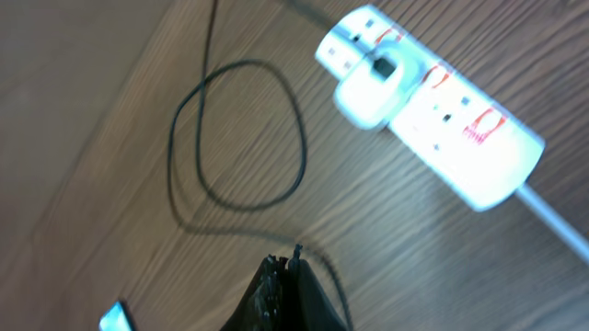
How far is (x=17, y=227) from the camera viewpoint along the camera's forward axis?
0.603 m

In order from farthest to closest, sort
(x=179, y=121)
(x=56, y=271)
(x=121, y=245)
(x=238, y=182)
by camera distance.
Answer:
(x=56, y=271) > (x=121, y=245) > (x=179, y=121) > (x=238, y=182)

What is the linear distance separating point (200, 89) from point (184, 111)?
4.0 cm

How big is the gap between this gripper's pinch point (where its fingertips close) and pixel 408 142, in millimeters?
195

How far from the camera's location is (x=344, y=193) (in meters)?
0.304

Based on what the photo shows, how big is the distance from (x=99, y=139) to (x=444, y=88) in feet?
1.766

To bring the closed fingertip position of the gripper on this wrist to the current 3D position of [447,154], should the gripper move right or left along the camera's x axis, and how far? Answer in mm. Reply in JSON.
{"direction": "right", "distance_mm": 125}

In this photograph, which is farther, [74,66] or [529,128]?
[74,66]

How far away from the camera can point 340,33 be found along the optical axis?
283 millimetres

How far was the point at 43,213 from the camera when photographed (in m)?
0.611

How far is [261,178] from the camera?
1.159ft

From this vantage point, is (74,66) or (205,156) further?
(74,66)

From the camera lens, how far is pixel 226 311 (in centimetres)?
37.5

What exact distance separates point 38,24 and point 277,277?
472mm

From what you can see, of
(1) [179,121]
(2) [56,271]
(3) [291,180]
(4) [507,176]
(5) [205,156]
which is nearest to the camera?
(4) [507,176]

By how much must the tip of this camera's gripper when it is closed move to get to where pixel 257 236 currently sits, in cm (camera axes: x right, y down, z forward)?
(-4.1, 5.1, 26.0)

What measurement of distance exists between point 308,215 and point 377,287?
0.319 ft

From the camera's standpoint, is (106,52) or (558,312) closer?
(558,312)

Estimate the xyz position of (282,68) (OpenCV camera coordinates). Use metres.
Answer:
(-0.010, -0.110, 0.343)

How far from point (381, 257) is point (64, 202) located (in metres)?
0.598

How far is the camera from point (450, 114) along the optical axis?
235 mm

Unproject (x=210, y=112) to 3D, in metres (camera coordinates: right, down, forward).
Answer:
(-0.108, -0.068, 0.395)

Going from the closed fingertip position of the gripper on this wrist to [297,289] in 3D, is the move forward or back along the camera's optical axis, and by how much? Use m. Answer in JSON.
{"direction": "back", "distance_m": 0.024}

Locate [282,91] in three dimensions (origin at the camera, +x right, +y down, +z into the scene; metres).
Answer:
(-0.011, -0.083, 0.343)

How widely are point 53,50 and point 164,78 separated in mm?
141

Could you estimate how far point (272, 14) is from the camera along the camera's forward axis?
35.1cm

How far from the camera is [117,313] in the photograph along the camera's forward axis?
0.469 meters
